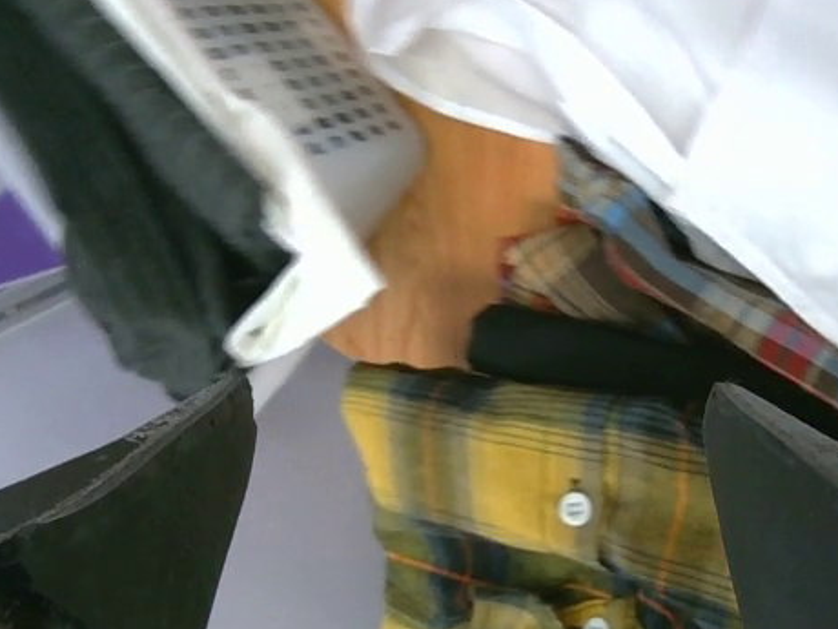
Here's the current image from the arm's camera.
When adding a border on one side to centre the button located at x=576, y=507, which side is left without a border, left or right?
Left
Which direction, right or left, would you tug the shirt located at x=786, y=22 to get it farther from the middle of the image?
Right
